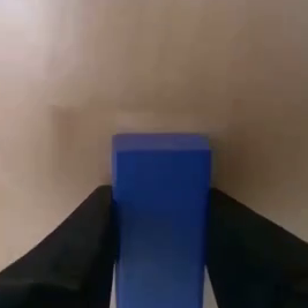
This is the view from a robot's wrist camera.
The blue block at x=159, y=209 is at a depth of 9 centimetres.
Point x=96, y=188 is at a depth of 10 centimetres.
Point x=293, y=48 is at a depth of 9 centimetres.
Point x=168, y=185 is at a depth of 9 centimetres.
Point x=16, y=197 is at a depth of 10 centimetres.
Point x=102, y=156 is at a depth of 10 centimetres.
